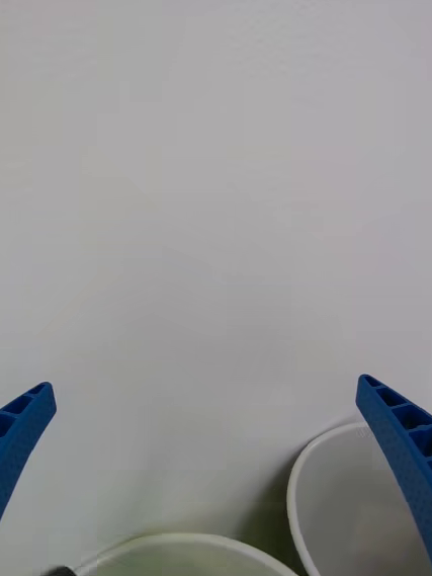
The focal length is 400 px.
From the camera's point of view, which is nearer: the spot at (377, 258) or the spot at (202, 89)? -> spot at (202, 89)
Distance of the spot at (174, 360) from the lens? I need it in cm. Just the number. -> 24.2
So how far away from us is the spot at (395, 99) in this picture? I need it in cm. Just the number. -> 28.2
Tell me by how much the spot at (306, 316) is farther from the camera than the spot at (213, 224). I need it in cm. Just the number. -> 7.4
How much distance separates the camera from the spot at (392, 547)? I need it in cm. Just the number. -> 39.3
